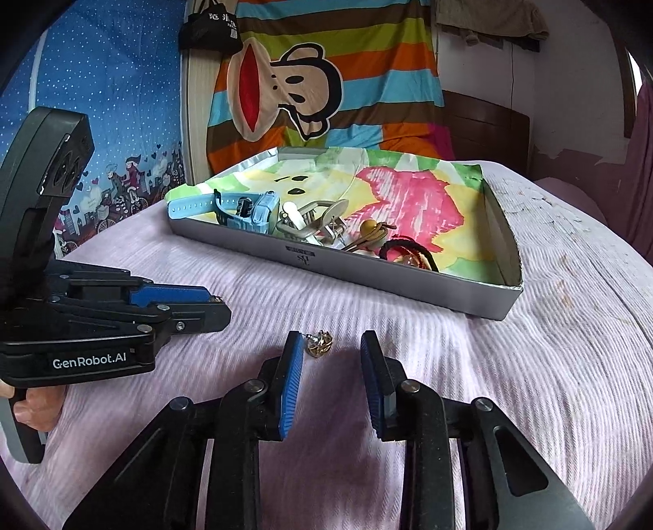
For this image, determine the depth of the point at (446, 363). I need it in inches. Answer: I'd estimate 4.6 in.
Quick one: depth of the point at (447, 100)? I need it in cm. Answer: That's 110.3 cm.
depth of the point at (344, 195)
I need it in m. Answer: It's roughly 0.304 m from the lens.
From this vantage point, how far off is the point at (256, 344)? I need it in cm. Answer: About 13.3 cm.
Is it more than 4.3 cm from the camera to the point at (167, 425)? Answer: Yep.
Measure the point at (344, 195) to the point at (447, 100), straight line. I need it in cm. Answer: I'd say 142.3 cm.
